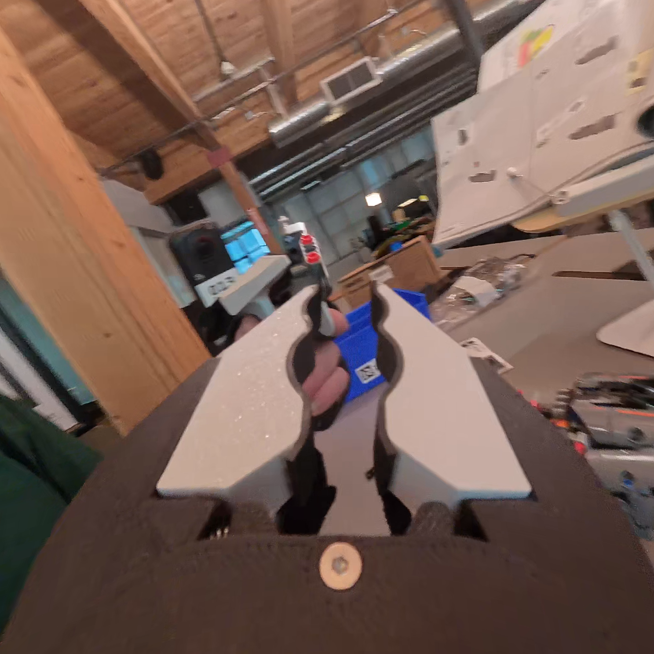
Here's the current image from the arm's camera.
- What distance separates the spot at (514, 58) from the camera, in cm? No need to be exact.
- It's about 44 cm away.
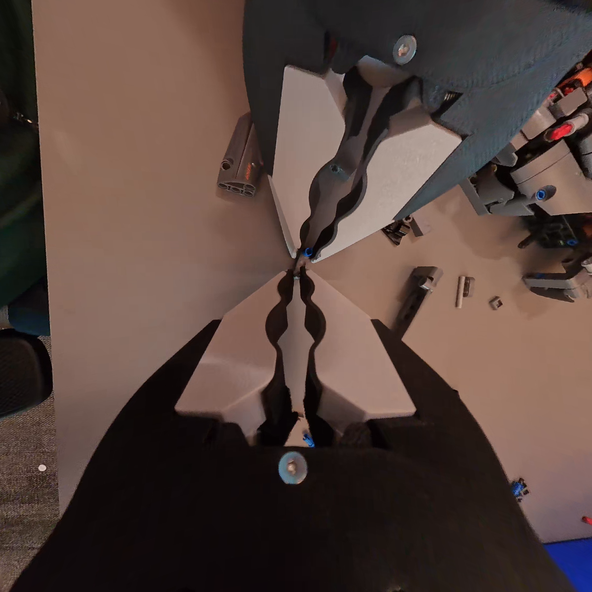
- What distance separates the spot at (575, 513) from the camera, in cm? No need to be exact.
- It's about 22 cm away.
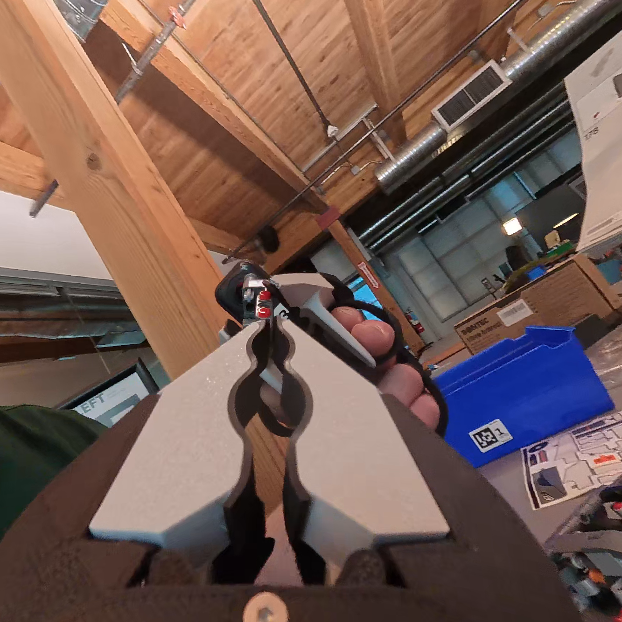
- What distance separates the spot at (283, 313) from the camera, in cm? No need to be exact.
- It's about 18 cm away.
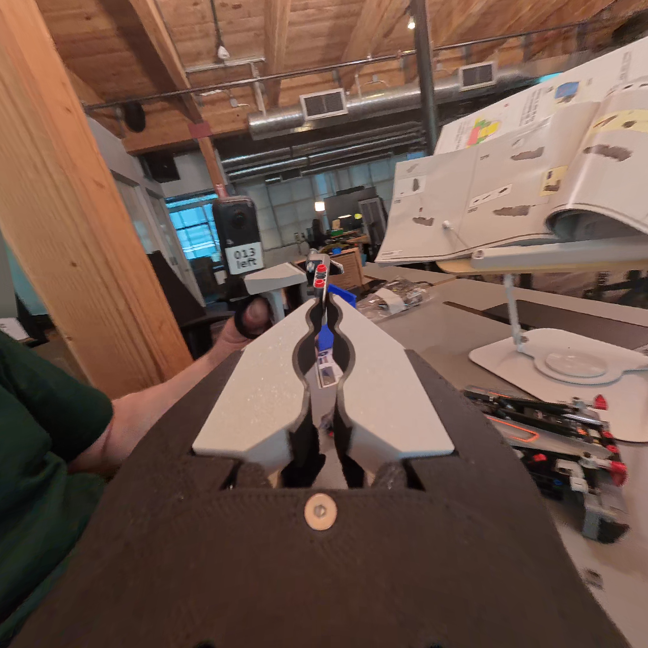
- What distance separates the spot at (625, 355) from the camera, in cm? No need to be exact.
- It's about 36 cm away.
